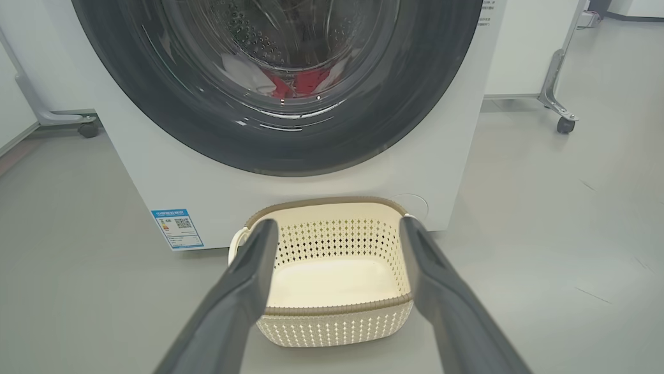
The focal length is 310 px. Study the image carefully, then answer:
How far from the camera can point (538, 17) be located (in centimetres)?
94.5

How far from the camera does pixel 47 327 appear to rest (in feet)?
1.694

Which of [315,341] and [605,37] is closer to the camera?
[315,341]

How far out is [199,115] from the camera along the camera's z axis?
426mm

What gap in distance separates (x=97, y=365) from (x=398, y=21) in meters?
0.667

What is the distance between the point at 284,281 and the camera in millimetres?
573

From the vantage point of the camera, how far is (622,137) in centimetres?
101.2

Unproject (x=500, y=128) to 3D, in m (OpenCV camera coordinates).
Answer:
(0.581, -0.201, 1.067)

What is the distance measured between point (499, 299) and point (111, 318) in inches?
27.01

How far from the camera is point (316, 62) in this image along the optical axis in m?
0.484

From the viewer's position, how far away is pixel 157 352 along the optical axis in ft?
1.584

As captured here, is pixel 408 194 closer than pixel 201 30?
No

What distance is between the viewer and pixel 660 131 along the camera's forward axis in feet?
3.434

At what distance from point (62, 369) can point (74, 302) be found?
0.431 feet

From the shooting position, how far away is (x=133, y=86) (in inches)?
15.56

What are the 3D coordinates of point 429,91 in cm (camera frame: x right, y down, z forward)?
(12.9, -12.5, 40.9)

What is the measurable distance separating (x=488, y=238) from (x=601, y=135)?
731mm

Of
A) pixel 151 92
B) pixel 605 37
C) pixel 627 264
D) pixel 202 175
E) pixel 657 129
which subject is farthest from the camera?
pixel 605 37

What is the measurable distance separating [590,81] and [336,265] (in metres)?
1.612

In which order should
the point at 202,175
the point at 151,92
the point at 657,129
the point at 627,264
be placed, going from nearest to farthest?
the point at 151,92
the point at 202,175
the point at 627,264
the point at 657,129

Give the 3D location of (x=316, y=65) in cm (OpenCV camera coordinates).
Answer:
(-2.4, -18.7, 48.4)

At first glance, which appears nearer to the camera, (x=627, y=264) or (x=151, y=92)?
(x=151, y=92)

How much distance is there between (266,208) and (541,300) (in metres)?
0.515
